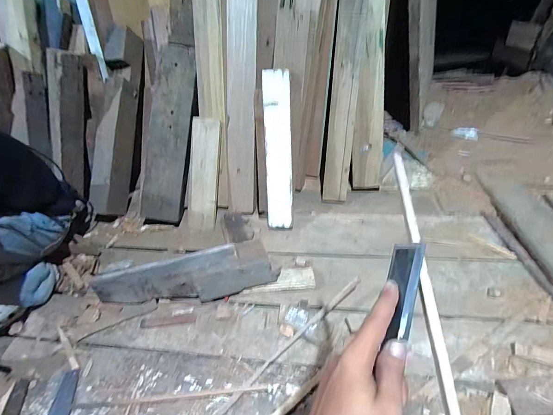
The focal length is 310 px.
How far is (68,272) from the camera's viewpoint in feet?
3.21

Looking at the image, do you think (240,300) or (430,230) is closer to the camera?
(240,300)

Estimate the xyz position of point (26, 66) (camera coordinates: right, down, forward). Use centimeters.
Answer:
(-85.3, -47.8, 99.6)

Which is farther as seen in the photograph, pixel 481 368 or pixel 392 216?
pixel 392 216

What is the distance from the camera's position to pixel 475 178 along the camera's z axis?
3.894 ft

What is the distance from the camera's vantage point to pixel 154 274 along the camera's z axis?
2.785ft

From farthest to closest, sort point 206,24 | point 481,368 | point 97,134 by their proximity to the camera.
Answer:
point 97,134 → point 206,24 → point 481,368

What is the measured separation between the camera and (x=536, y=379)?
70.3 centimetres

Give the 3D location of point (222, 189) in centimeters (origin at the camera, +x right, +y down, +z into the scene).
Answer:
(-20.1, -6.4, 110.8)

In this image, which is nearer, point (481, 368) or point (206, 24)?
point (481, 368)

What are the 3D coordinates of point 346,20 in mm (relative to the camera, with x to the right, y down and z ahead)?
(210, -572, 975)

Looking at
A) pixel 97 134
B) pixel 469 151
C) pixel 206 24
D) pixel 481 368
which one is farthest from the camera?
pixel 469 151

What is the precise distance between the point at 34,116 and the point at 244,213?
2.605 ft

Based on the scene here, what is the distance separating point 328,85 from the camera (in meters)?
1.10

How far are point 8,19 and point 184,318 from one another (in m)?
1.14

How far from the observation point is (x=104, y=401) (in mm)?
697

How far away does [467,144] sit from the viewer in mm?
1331

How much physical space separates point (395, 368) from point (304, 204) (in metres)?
0.92

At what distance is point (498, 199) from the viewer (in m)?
1.10

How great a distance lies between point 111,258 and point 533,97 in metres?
1.91

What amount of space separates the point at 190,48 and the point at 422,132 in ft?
3.38

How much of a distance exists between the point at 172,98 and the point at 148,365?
818 mm

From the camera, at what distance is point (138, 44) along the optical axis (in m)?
1.15
